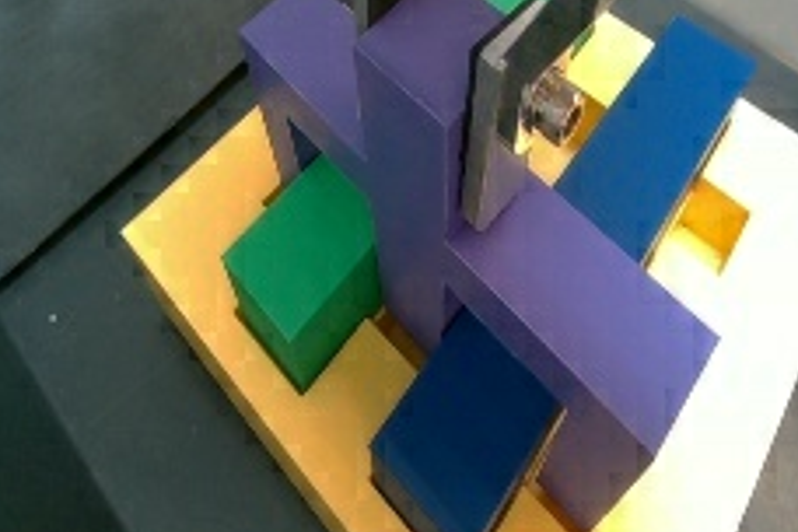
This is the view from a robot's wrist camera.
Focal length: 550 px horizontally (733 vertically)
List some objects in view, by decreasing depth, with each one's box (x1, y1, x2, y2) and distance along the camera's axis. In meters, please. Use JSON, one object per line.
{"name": "blue block", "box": [556, 18, 756, 262], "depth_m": 0.207}
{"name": "green block", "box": [224, 158, 382, 392], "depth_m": 0.184}

